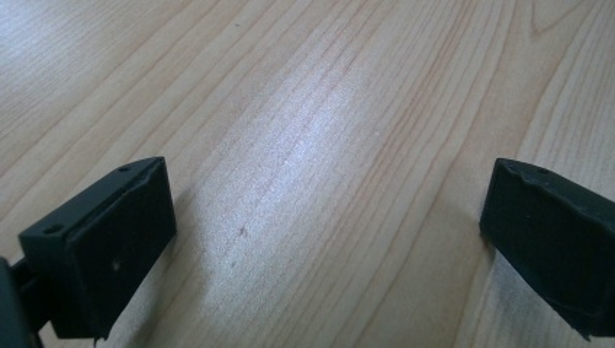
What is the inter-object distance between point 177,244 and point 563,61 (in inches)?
6.20

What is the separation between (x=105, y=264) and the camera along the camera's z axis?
61 mm

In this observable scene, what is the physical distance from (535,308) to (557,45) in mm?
104

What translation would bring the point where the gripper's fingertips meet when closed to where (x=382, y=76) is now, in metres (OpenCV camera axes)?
(0.019, -0.039, 0.008)

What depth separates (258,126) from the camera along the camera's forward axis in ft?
0.362

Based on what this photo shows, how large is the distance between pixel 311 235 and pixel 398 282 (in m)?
0.029

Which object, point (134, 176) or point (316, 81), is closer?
point (134, 176)

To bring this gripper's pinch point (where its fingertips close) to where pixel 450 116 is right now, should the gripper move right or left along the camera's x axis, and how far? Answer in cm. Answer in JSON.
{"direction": "right", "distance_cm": 4.2}

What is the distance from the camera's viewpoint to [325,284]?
3.58 inches

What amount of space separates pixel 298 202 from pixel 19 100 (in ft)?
0.354

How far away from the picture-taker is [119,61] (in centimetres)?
12.0

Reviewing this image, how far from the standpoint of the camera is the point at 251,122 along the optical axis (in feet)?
0.364

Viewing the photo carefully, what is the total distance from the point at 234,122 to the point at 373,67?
2.25 inches

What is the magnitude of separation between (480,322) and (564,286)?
0.034 m

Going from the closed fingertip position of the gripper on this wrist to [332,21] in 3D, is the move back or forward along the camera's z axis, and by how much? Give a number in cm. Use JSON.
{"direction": "forward", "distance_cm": 1.8}

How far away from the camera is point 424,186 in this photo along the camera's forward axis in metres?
0.103

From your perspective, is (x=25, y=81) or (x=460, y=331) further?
(x=25, y=81)

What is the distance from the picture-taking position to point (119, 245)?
0.065m

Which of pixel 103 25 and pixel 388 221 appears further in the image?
pixel 103 25

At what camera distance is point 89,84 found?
0.116 meters

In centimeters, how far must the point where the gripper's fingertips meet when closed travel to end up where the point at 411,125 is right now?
3.3

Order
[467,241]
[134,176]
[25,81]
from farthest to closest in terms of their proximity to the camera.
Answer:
[25,81] → [467,241] → [134,176]

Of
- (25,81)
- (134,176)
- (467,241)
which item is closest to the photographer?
(134,176)

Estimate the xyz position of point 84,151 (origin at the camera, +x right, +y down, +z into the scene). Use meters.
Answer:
(-0.075, -0.008, 0.106)

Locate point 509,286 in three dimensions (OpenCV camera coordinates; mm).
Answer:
(59, 33, 91)

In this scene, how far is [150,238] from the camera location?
7.5cm

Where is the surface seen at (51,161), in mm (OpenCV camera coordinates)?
(-86, -4, 104)
